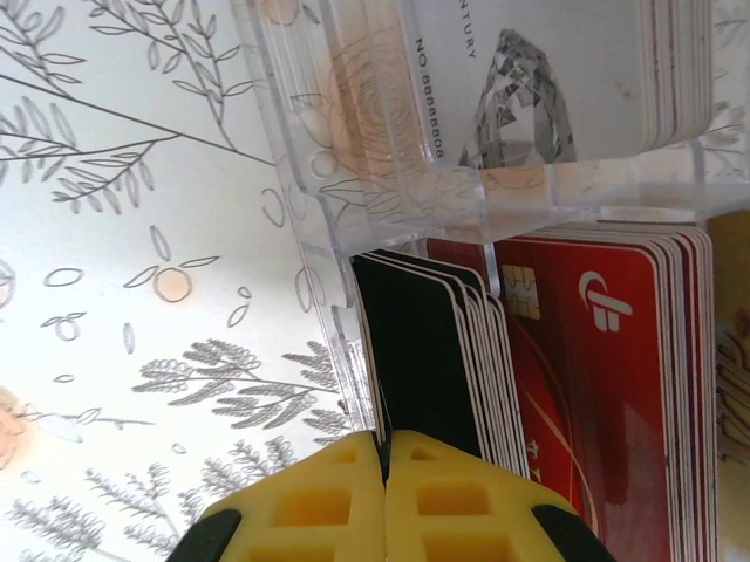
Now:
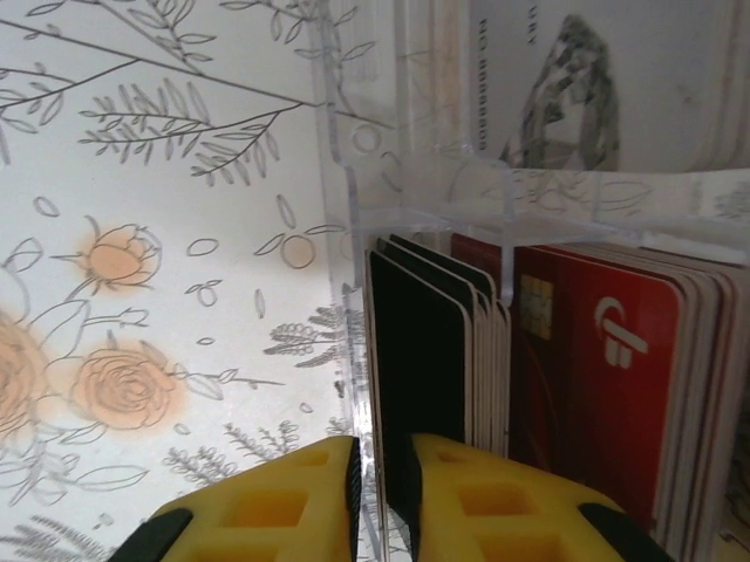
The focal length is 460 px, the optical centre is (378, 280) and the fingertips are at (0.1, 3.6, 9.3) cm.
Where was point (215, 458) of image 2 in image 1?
[70, 508]
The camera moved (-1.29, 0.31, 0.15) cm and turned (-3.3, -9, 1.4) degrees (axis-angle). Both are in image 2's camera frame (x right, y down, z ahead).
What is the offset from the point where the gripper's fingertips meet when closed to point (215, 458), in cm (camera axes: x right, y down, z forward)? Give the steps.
Same point in image 1: (70, 508)
Lens distortion: small
With the camera's turn undone = (70, 508) rotated by (3.3, 9, -1.4) degrees = (176, 465)
Shift in x = 176 - 215 = -39 px
Pixels from centre = 176 - 378 = -202 px
Depth = (focal length * move right - pixels from centre * move ahead) / shift = (460 * (-1.29) - (-202) * 0.15) / (-39) = (-593.4 - (-30.3)) / (-39) = -563.1 / (-39) = 14.4 cm
Right of the camera = (x - centre x) * depth / focal length = (215 - 378) * 14.4 / 460 = -5.1 cm
Down from the camera = (y - centre y) * depth / focal length = (458 - 280) * 14.4 / 460 = 5.6 cm
From the fingertips = (right, down, depth) - fingertips = (-5.1, 5.6, 14.4) - (0.1, 3.6, 9.3) = (-5.2, 2.0, 5.1) cm
Is that point where the fingertips would close? no
